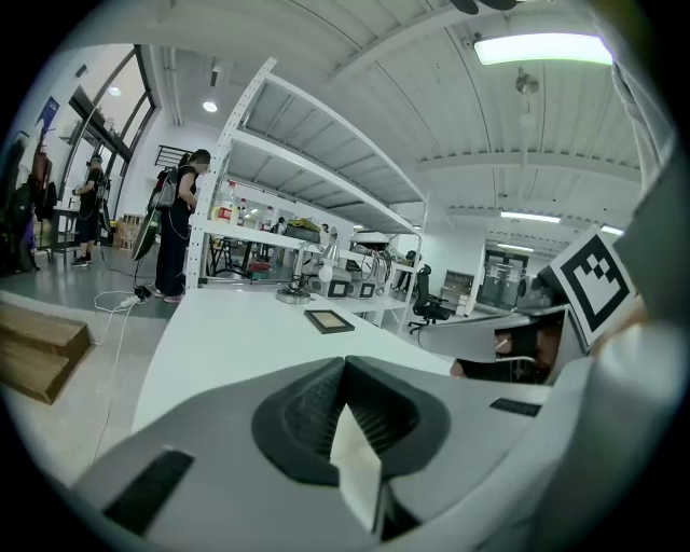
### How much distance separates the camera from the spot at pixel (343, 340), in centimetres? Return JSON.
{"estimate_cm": 41.1}

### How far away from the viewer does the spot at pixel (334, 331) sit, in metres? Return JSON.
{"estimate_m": 0.442}

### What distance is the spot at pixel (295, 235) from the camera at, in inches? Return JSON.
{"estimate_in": 43.9}

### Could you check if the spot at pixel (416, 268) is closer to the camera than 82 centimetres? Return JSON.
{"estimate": false}

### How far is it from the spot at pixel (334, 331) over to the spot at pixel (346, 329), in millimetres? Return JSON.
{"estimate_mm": 40}

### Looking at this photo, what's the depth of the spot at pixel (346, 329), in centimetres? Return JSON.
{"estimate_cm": 46.4}

